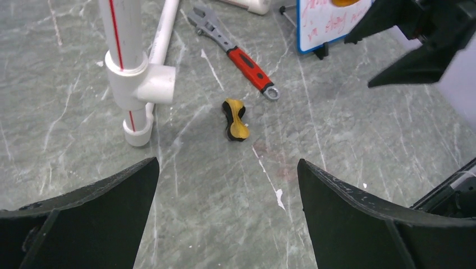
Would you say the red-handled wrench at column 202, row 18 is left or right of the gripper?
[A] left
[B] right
[A] left
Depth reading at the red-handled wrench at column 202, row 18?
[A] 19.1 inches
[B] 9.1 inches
[A] 19.1 inches
